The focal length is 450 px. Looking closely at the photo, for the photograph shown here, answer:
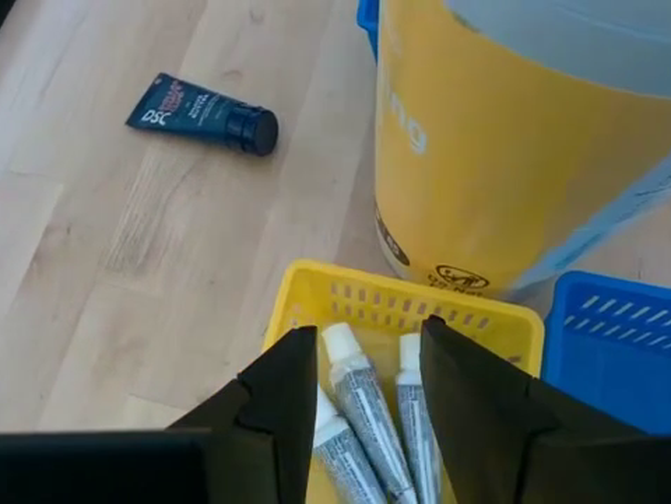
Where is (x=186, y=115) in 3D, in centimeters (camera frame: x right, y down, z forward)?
(-9.4, -8.6, 28.3)

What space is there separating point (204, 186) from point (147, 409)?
0.136 meters

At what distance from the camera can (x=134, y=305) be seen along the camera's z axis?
0.865ft

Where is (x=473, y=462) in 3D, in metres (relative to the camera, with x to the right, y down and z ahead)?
(0.023, 0.036, 0.077)

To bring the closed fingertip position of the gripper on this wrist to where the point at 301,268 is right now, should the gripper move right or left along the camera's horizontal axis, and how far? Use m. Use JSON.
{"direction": "left", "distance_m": 0.023}

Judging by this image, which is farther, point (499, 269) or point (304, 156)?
point (304, 156)

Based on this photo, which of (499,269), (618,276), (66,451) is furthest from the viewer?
(618,276)

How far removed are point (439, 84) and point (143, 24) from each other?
313 millimetres

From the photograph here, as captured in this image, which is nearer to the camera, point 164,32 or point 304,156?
point 304,156

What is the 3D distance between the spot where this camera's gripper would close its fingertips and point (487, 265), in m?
0.081

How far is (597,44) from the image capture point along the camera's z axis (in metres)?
0.071

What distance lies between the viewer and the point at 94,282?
0.270 m

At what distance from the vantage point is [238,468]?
1.76 inches

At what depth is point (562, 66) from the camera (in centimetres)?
7.7

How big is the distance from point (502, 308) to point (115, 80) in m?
0.298

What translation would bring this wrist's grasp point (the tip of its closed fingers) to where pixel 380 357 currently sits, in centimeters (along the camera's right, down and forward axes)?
(1.7, 3.6, 13.2)

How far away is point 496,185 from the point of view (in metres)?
0.119

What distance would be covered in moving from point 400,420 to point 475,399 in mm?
158

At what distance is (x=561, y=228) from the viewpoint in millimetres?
130

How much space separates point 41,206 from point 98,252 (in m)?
0.056

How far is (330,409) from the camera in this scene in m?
0.217

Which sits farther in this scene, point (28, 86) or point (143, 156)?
point (28, 86)

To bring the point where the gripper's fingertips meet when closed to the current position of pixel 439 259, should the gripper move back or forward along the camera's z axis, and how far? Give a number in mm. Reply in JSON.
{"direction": "forward", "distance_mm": 80}

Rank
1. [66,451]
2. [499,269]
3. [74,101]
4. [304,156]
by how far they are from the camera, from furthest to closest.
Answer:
1. [74,101]
2. [304,156]
3. [499,269]
4. [66,451]

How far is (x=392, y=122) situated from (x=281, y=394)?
0.327 ft

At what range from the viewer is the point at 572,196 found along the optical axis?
0.111m

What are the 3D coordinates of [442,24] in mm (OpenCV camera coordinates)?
(21, -44, 89)
